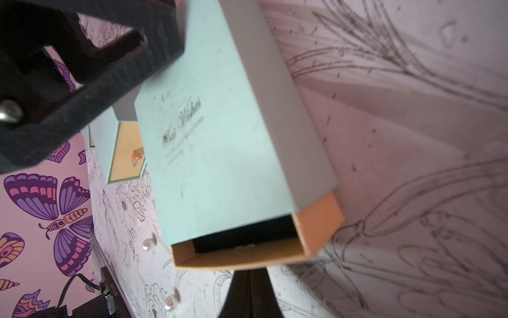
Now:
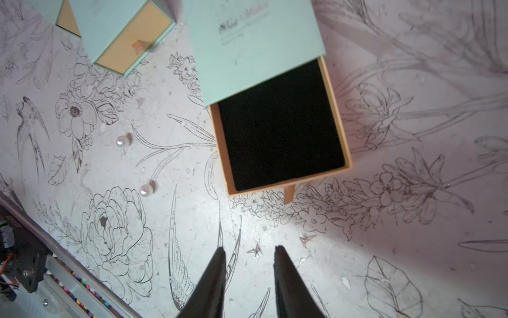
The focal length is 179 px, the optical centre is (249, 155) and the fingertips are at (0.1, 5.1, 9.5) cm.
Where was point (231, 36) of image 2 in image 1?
[174, 153]
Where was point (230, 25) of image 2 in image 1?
[170, 137]
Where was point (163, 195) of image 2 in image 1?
[186, 309]
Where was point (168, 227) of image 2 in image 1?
out of view
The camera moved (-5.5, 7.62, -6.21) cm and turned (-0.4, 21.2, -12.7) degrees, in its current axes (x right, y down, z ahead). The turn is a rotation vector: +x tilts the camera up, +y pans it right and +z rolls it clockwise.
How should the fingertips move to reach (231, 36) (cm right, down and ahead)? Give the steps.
Match in image 1: (174, 153)
Lens distortion: small
Without the rotation = (174, 153) rotated by (0.4, -21.2, 12.7) degrees = (81, 121)
Parallax in x = 81 - 231 = -150 px
Pixels from centre = 81 - 249 = -168 px
Depth = (focal length × move right - pixels from centre × move ahead) / parallax = (179 × (-5.5) - (-168) × (-6.21)) / (-150) = (-984.5 - 1043.28) / (-150) = -2027.78 / (-150) = 13.5 cm
Right of the camera ≈ -1.3 cm
Down from the camera ≈ -8.3 cm
Offset = (right, down, depth) - fingertips = (-1.3, -8.3, 13.5) - (0.1, 5.1, 9.5) = (-1.4, -13.4, 4.0) cm
Between the fingers? no
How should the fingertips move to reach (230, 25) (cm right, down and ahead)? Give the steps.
Match in image 1: (170, 137)
Lens distortion: small
Without the rotation = (170, 137) rotated by (0.4, -21.2, 12.7) degrees = (79, 100)
Parallax in x = 79 - 230 = -151 px
Pixels from centre = 79 - 249 = -170 px
Depth = (focal length × move right - pixels from centre × move ahead) / parallax = (179 × (-5.5) - (-170) × (-6.21)) / (-151) = (-984.5 - 1055.7) / (-151) = -2040.2 / (-151) = 13.5 cm
Right of the camera ≈ -1.4 cm
Down from the camera ≈ -9.1 cm
Offset = (right, down, depth) - fingertips = (-1.4, -9.1, 13.5) - (0.1, 5.1, 9.5) = (-1.5, -14.2, 4.0) cm
Between the fingers? no
